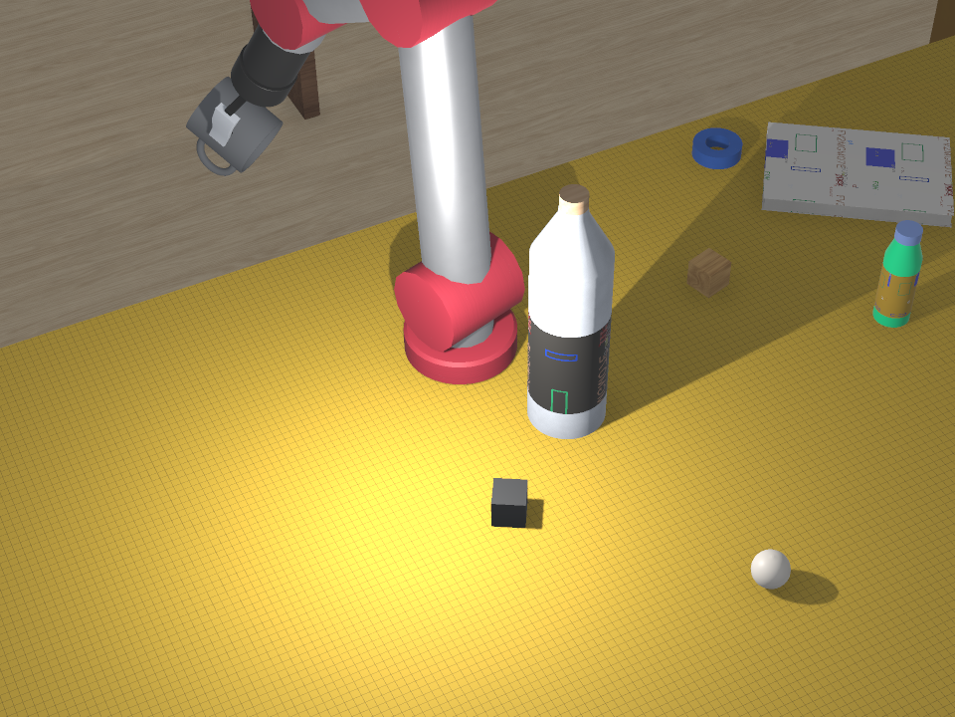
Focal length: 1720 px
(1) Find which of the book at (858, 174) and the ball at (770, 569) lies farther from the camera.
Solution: the book
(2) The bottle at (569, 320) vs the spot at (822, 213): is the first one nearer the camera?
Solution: yep
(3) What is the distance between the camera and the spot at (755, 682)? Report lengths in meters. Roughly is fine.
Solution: 1.7 m
